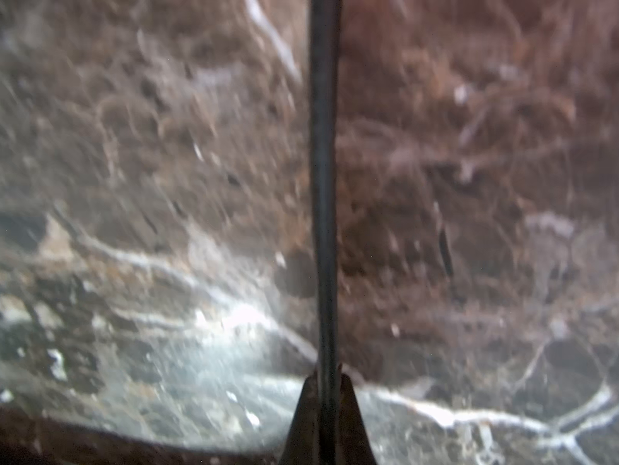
1. Guess how far the spot at pixel [104, 324] is from the lens. Answer in a sentence.
The spot at pixel [104, 324] has a depth from the camera of 4 inches.
2. Estimate depth: the belt strap near [324, 161]. Answer in a sentence.
The belt strap near [324, 161] has a depth from the camera of 3 inches.
3. From this vantage point, how far off is the spot at pixel [84, 23]? Answer in a sentence.
The distance between the lens and the spot at pixel [84, 23] is 3 inches.
4. Can you tell how far the spot at pixel [212, 256] is from the camera? Answer in a sentence.
From the lens, the spot at pixel [212, 256] is about 4 inches away.
5. If I'm looking through this camera, how far away is the spot at pixel [608, 276]? Answer in a sentence.
The spot at pixel [608, 276] appears at a camera distance of 3 inches.
6. 2 inches: is the spot at pixel [455, 343] farther than that from the camera?
Yes
